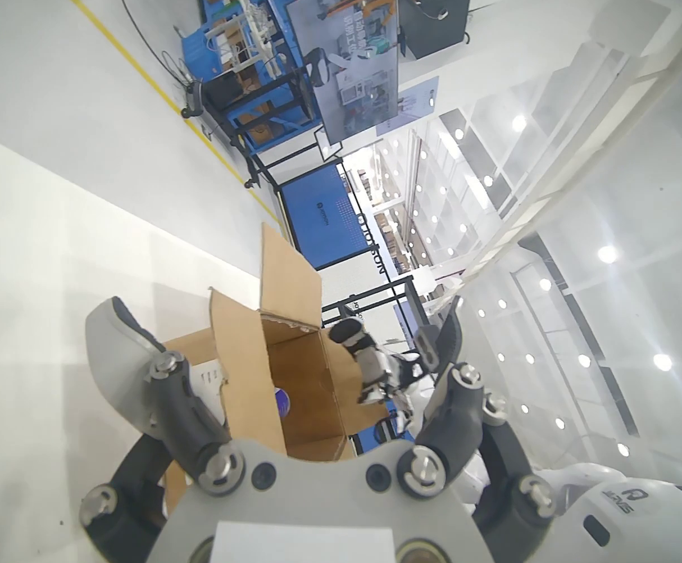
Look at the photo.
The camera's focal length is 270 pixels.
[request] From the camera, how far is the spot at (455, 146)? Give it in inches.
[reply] 210.5 in
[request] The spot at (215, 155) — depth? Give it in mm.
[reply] 2214 mm
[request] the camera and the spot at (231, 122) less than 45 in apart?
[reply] No
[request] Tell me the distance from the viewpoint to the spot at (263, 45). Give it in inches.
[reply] 89.6 in
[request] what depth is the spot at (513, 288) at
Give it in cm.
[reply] 602.4 cm
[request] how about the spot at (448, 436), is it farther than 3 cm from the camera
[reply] Yes
